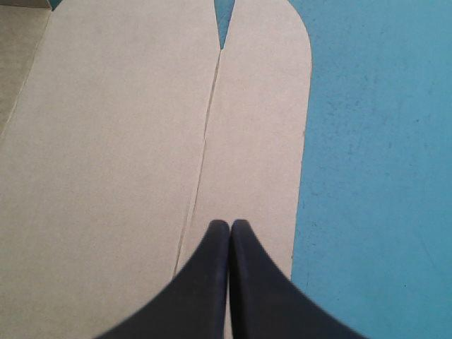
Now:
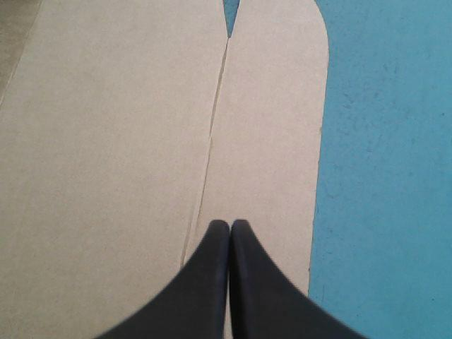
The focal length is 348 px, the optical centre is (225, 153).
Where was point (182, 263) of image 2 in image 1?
[179, 253]
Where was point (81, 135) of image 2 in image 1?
[87, 137]
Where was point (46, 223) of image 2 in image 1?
[57, 217]
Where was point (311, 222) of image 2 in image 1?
[295, 216]
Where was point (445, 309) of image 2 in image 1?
[413, 293]
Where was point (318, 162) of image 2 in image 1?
[302, 162]
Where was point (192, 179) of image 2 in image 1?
[188, 177]
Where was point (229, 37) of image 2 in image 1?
[221, 48]
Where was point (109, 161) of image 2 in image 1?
[112, 161]
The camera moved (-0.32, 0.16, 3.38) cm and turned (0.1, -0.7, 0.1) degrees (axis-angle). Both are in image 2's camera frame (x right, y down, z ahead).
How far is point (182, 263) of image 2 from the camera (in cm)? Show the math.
Match in image 1: (179, 253)
Lens distortion: small
Corrected for the turn = (179, 253) rotated by (-0.1, 0.7, -0.1) degrees = (183, 254)
Disparity in y = 254 - 263 = -9 px, too small to triangulate
Depth ≈ 28.0 cm
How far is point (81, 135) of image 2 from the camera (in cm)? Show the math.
Match in image 1: (87, 137)
Lens distortion: small
Corrected for the turn = (87, 137) rotated by (-0.1, 0.7, -0.1) degrees = (92, 138)
Disparity in x = 92 - 81 = 11 px
Pixels from centre = 92 - 225 = -133 px
Depth = (focal length × move right - pixels from centre × move ahead) / disparity = (348 × (-0.32) - (-133) × 3.38) / 11 = (-111.36 - (-449.54)) / 11 = 338.18 / 11 = 30.7 cm
